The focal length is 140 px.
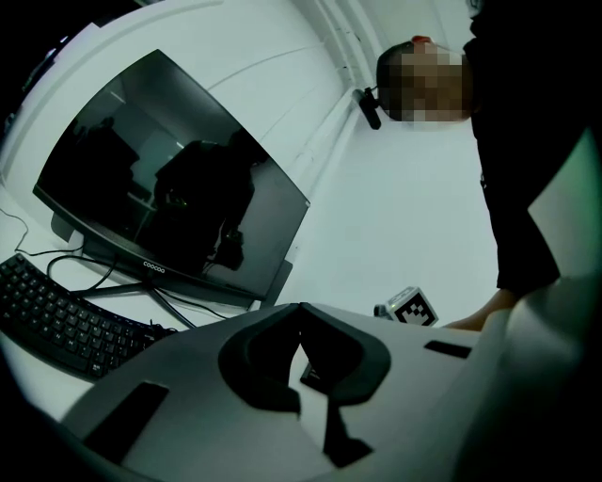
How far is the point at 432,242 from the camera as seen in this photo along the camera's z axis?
623mm

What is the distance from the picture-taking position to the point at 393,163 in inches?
37.28

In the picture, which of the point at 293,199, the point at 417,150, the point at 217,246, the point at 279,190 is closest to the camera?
the point at 217,246

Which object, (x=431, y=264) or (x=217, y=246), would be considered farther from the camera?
(x=431, y=264)

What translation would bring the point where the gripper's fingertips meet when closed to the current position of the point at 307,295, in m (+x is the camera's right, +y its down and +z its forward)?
(0.035, 0.316, 0.763)

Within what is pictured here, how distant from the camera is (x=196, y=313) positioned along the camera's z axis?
29.9 centimetres

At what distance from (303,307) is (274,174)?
35.9cm

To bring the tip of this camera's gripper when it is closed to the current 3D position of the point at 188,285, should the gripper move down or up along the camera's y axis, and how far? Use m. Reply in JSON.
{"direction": "down", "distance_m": 0.087}

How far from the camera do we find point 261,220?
0.36 m

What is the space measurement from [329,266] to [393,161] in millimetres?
993

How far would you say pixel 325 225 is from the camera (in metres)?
1.03

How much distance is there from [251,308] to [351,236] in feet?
2.32

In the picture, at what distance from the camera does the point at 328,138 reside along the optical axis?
0.91m

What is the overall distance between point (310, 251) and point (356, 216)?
40.7 centimetres

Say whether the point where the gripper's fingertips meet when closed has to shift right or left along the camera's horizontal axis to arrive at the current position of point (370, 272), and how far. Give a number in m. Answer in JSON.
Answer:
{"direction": "right", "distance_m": 0.386}

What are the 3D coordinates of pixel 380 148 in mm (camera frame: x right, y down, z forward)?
(735, -821, 1077)

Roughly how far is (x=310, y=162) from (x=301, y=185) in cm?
14.3

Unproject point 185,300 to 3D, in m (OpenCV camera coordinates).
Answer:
(-0.299, 0.165, 0.293)

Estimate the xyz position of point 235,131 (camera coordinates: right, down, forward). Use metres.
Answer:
(-0.149, -0.245, 0.266)

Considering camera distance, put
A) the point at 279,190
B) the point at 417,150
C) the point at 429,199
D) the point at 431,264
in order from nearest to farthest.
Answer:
the point at 279,190 → the point at 431,264 → the point at 429,199 → the point at 417,150

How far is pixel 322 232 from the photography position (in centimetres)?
102.0

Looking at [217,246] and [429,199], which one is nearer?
[217,246]

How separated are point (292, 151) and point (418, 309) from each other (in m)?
0.81

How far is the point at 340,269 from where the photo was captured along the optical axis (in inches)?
32.97

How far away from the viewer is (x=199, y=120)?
0.20 m

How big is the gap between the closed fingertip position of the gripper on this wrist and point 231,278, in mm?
285
